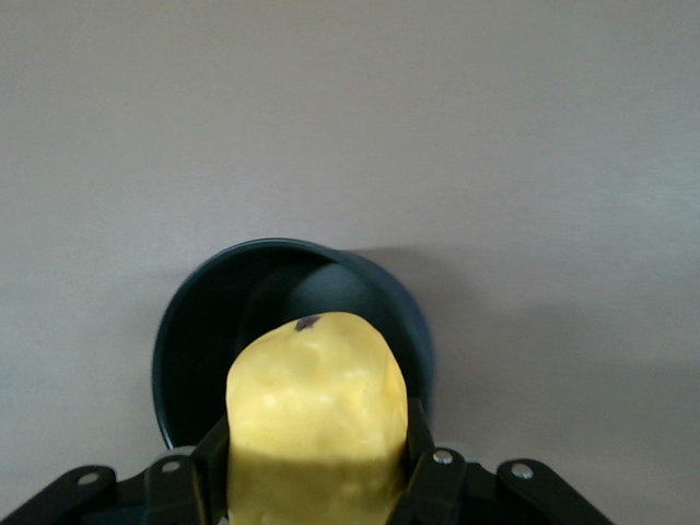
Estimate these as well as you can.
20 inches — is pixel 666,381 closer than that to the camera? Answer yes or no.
Yes

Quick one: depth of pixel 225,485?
The distance between the lens and pixel 225,485 is 5.0 inches.

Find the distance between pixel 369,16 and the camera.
Relative to the camera, pixel 369,16 sits at a depth of 12.0 inches.

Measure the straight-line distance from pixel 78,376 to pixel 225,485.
As the crow flies, pixel 78,376 to pixel 225,485 is 13.4 inches.

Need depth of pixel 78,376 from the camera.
Pixel 78,376 has a depth from the camera of 15.3 inches.

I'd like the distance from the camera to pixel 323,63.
From the lens, pixel 323,63 is about 12.4 inches away.

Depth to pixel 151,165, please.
The camera sees pixel 151,165 at a depth of 14.2 inches.

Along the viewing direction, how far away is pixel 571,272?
The range from the camera to pixel 571,272 is 10.5 inches.

